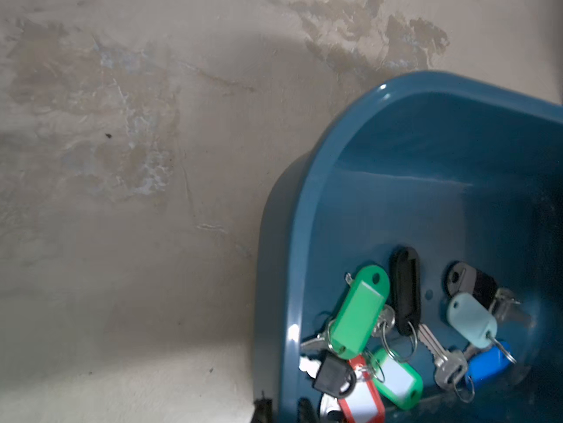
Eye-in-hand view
Prompt: Could the gripper sweep through the whole left half of the photo and hit the black-tagged key at <406, 297>?
[a] yes
[b] no
Response: b

Prompt: Which direction, left or right, do you sweep the black-tagged key at <406, 297> to get it closer to the gripper, as the camera sees it?
[a] left
[b] right
Response: a

